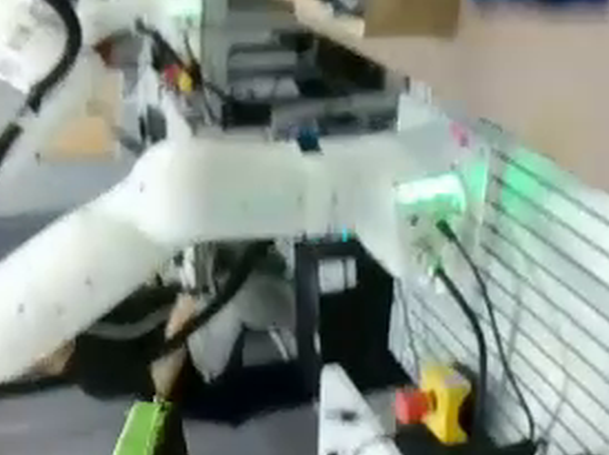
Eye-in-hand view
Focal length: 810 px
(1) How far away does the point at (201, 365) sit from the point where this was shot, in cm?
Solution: 302.6 cm
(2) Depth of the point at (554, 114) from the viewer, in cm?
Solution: 54.8 cm
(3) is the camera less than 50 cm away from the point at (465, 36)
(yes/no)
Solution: no
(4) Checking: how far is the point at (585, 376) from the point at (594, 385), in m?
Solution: 0.016 m
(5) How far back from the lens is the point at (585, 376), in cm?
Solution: 77.5 cm
